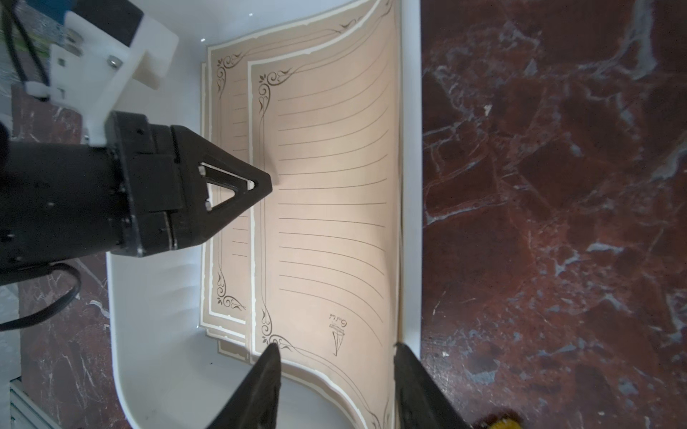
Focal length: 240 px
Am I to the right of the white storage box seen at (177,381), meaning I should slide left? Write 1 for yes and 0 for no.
1
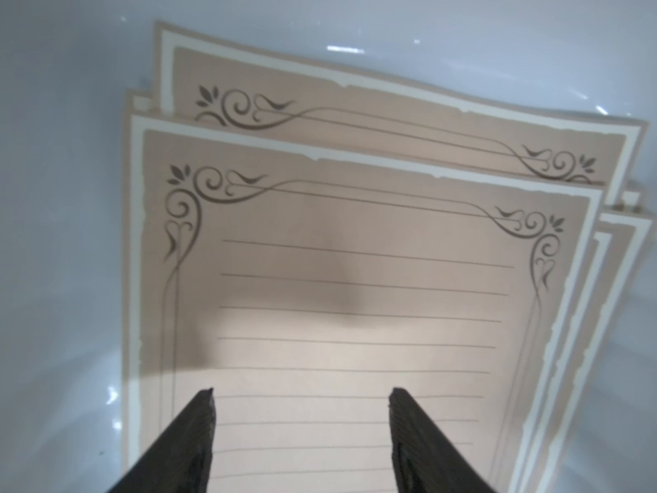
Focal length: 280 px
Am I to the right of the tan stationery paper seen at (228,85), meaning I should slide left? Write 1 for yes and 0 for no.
1
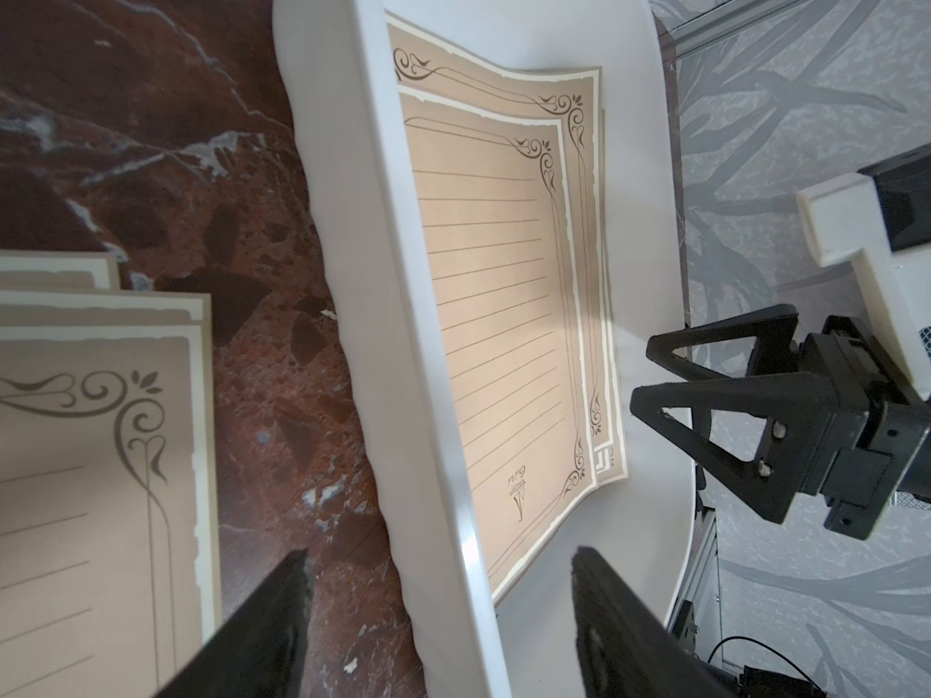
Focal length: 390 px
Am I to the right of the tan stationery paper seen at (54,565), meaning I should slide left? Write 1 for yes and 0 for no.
1
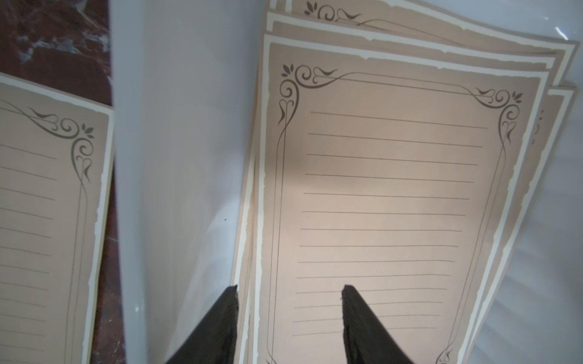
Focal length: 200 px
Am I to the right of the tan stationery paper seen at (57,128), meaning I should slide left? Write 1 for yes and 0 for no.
1
